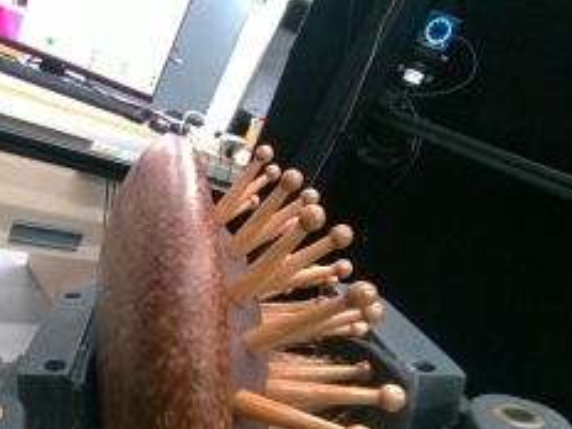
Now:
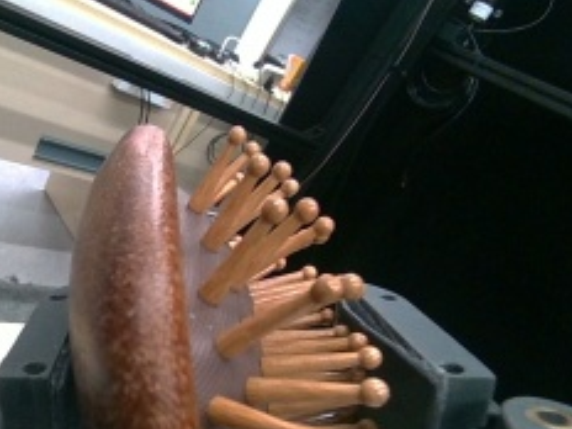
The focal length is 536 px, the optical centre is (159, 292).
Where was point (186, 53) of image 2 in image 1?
[146, 132]
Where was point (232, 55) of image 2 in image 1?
[195, 126]
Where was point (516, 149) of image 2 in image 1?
[462, 200]
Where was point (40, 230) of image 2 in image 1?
[23, 305]
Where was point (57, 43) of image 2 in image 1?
[16, 145]
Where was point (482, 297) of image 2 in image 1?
[449, 343]
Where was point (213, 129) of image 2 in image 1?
hidden
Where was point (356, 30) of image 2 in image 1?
[300, 103]
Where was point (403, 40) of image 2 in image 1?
[344, 109]
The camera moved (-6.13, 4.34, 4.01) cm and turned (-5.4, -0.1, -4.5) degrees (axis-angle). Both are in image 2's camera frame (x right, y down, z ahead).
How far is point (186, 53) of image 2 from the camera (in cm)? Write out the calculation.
Match in image 1: (146, 132)
Lens distortion: small
Without the rotation = (146, 132) rotated by (5.4, 0.1, 4.5) degrees = (162, 75)
Disparity in x = 162 - 186 = -24 px
Pixels from centre = 162 - 159 = 3 px
Depth = (focal length × move right - pixels from centre × move ahead) / disparity = (536 × (-6.13) - 3 × 4.01) / (-24) = (-3285.68 - 12.03) / (-24) = -3297.71 / (-24) = 137.4 cm
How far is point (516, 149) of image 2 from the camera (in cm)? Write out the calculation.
Match in image 1: (462, 200)
Lens distortion: small
Without the rotation = (462, 200) rotated by (5.4, 0.1, 4.5) degrees = (477, 172)
Disparity in x = 477 - 516 = -39 px
Pixels from centre = 477 - 159 = 318 px
Depth = (focal length × move right - pixels from centre × move ahead) / disparity = (536 × (-6.13) - 318 × 4.01) / (-39) = (-3285.68 - 1275.18) / (-39) = -4560.86 / (-39) = 116.9 cm
